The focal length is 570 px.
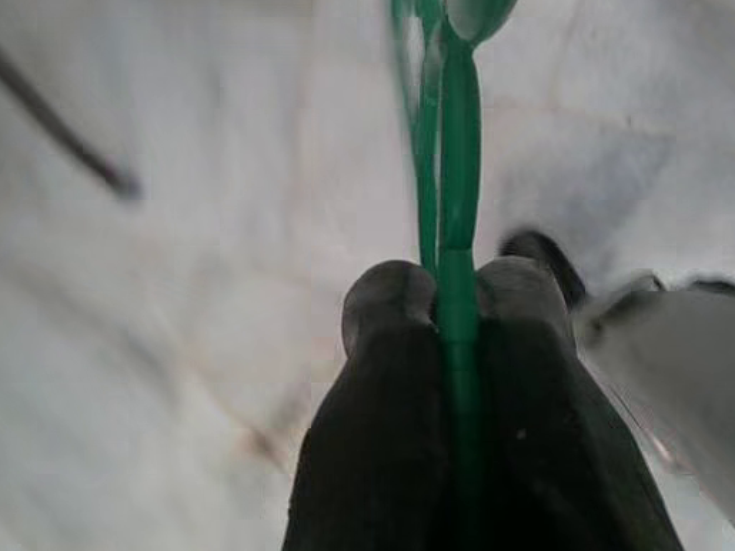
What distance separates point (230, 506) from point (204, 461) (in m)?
0.07

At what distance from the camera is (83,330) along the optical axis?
2.688ft

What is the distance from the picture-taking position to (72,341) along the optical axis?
0.83 metres

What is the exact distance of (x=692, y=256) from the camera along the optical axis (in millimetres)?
562

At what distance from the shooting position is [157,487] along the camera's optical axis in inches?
32.24

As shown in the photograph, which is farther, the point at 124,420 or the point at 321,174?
the point at 124,420

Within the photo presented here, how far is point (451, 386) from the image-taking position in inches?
2.72

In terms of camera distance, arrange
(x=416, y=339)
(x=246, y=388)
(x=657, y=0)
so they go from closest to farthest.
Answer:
(x=416, y=339), (x=657, y=0), (x=246, y=388)

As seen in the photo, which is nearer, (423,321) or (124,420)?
(423,321)

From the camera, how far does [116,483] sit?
2.767 ft

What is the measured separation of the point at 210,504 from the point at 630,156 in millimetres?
679

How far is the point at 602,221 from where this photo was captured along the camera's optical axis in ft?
1.88

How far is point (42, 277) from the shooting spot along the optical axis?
2.737 ft

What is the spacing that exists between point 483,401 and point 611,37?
1.911ft

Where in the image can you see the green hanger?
[448,110]

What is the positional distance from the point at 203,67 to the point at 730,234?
1.934ft

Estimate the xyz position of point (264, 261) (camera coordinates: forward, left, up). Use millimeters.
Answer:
(670, 117, 15)

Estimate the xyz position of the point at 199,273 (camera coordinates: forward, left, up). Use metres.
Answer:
(0.704, 0.202, 0.002)
